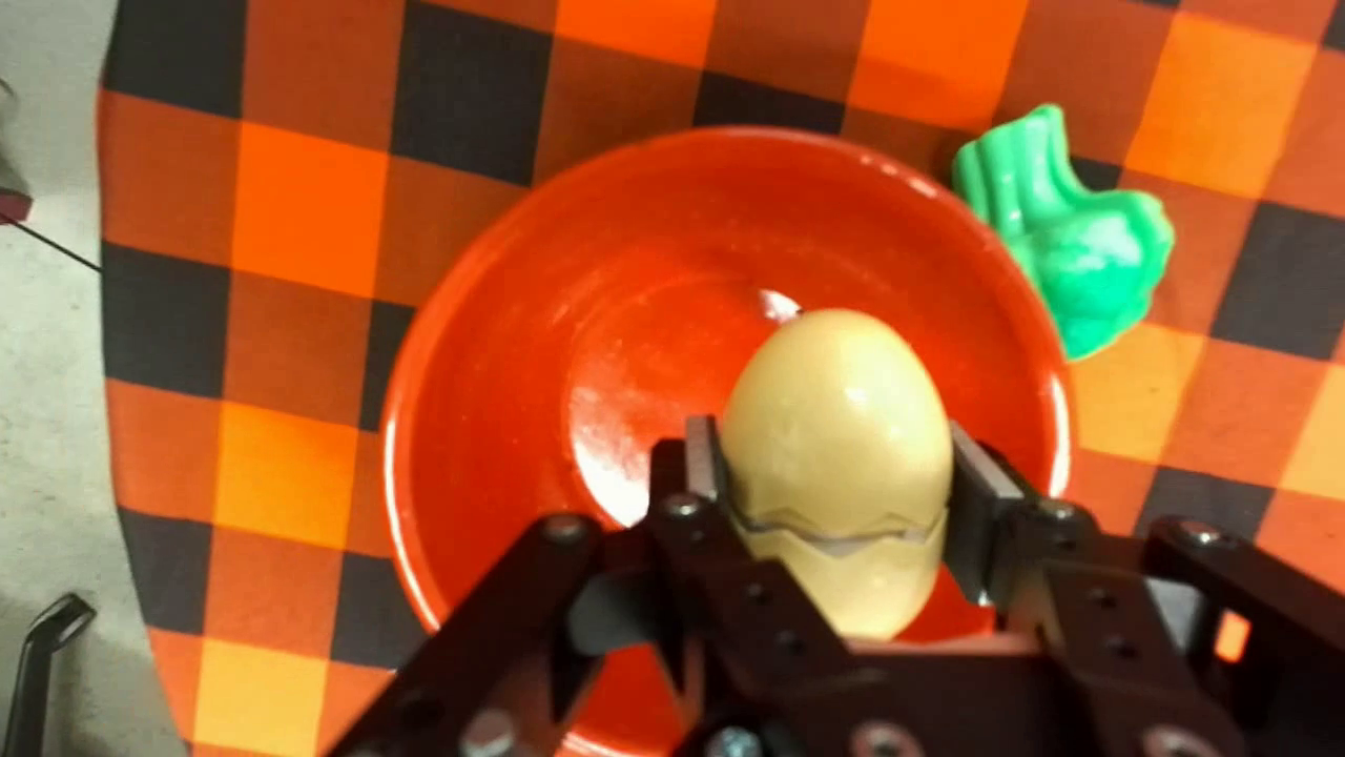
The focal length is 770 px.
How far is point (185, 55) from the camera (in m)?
0.209
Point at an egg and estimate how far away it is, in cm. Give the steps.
Pixel: (839, 437)
Endpoints: (744, 368), (941, 553)
Size in the image = sqrt((941 - 744)^2 + (553 - 368)^2) = 270 px
Real size ≈ 5.0 cm
Distance from the camera = focal length * real size / size in the image = 770 * 5.0 / 270 = 14.3 cm
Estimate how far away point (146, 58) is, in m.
0.209
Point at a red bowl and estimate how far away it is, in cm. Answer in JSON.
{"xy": [505, 367], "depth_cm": 20.9}
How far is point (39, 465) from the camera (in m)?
1.013
